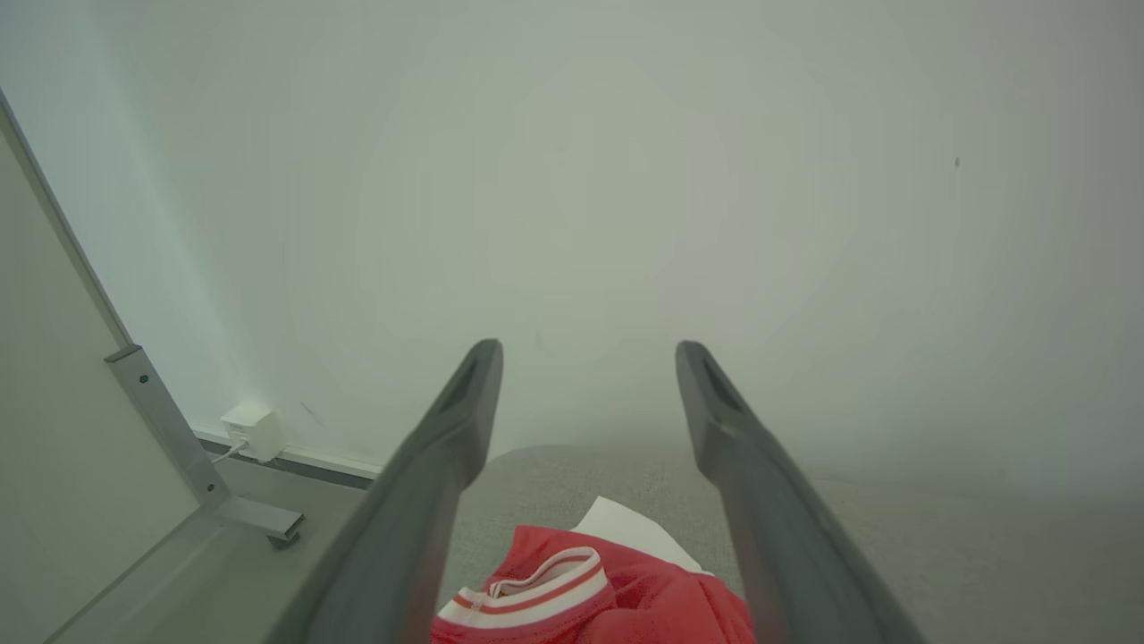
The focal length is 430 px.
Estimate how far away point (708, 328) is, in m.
0.48
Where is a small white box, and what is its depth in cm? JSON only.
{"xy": [248, 421], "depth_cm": 77.0}
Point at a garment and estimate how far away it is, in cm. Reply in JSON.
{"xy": [577, 588], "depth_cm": 20.9}
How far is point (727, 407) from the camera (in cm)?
8.4
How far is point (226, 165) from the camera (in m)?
0.58
